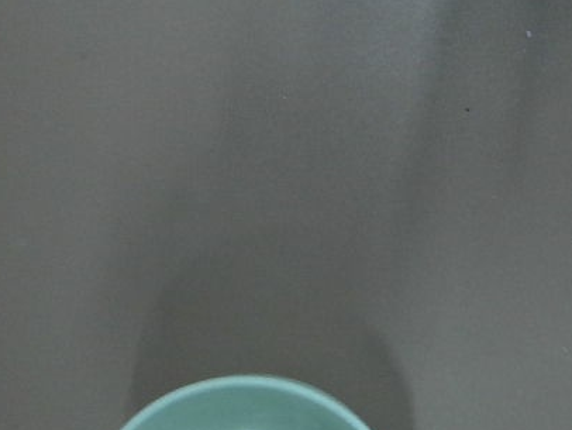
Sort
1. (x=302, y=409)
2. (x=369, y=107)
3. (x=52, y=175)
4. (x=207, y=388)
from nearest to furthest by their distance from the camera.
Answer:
(x=207, y=388) < (x=302, y=409) < (x=369, y=107) < (x=52, y=175)

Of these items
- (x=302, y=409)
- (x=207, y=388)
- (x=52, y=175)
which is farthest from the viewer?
(x=52, y=175)

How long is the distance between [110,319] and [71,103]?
0.104 m

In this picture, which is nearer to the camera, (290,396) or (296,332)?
(290,396)

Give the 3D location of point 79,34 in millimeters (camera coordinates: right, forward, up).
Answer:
(-97, 321, 86)

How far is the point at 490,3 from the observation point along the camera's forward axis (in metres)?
0.294

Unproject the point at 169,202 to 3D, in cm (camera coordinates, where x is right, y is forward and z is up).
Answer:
(-5.5, 31.5, 0.6)

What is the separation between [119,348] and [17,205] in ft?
0.277

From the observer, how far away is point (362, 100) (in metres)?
0.302

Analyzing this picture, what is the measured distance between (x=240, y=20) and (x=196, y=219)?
9.6cm

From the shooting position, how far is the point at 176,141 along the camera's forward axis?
314 mm

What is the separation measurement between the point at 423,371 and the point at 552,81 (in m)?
0.147

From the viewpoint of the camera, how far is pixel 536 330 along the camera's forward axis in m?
0.291

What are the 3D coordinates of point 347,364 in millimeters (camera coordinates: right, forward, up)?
(29, 303, -70)

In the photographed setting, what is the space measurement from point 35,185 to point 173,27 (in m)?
0.100

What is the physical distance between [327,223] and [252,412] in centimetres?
9.2

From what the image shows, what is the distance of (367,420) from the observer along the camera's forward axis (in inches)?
11.89

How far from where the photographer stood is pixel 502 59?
0.293m

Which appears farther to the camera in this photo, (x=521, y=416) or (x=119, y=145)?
(x=119, y=145)

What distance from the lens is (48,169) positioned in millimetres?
323

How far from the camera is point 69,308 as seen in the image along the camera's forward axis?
0.321 metres

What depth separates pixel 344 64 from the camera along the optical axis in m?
0.303

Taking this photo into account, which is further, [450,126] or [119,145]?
[119,145]
